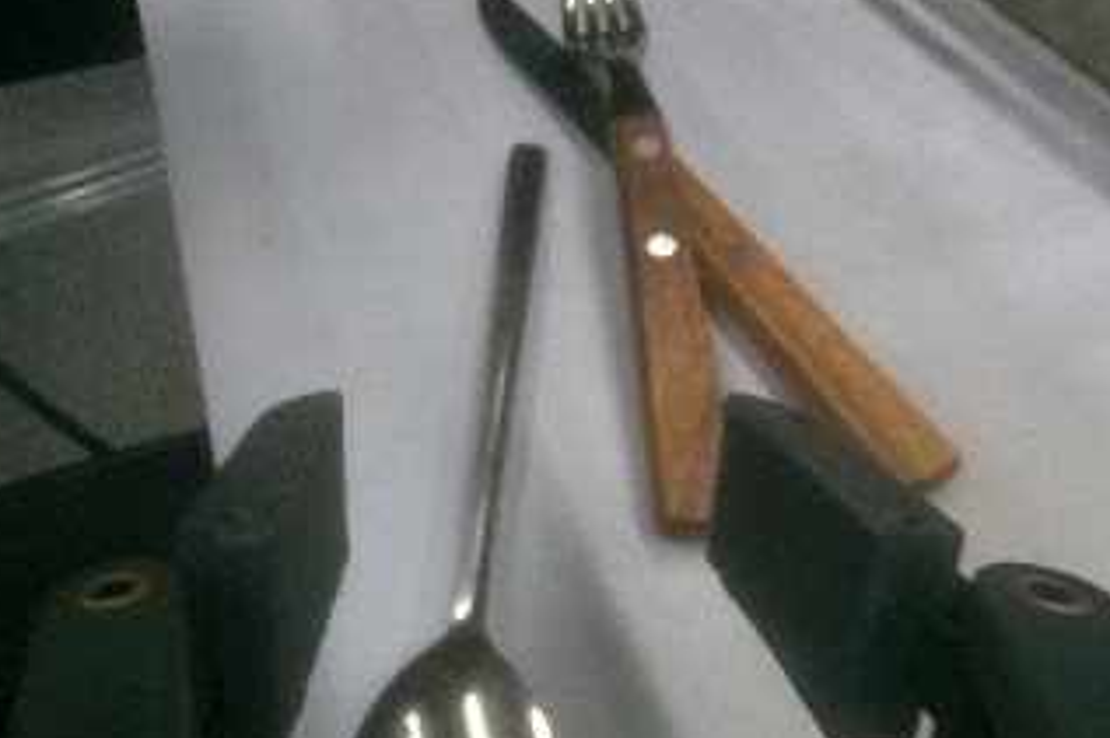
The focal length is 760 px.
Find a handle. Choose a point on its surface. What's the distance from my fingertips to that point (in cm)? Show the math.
Where the fingertips would meet: at (521, 440), depth ≈ 11.2 cm
Handle: at (845, 389), depth ≈ 14.9 cm
Ahead = object depth - fingertip depth = 14.9 - 11.2 = 3.7 cm
Right of the fingertips ≈ 6.7 cm
Down from the fingertips ≈ -0.8 cm
Straight-line distance = √(ahead² + right² + down²) = √(3.7² + 6.7² + (-0.8)²) = 7.7 cm
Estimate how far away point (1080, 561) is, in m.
0.138
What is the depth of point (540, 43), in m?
0.221
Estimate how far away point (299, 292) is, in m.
0.187
